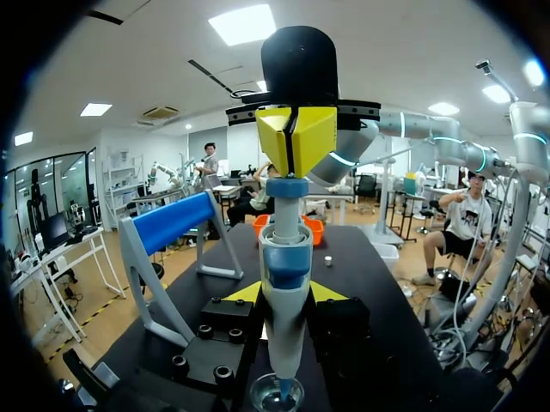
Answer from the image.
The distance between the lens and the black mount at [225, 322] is 0.065 m.
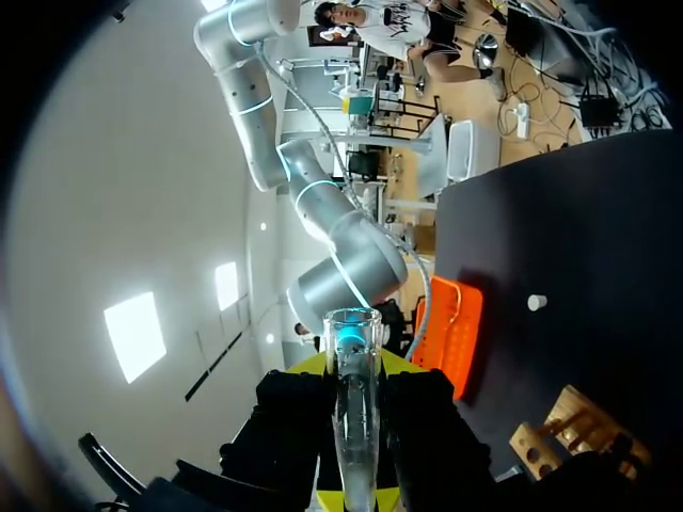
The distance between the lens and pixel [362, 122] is 4.007 m.
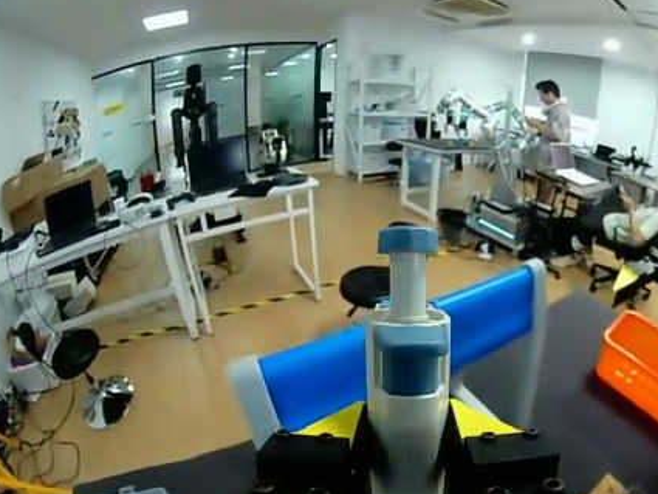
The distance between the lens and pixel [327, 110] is 5.532 m.
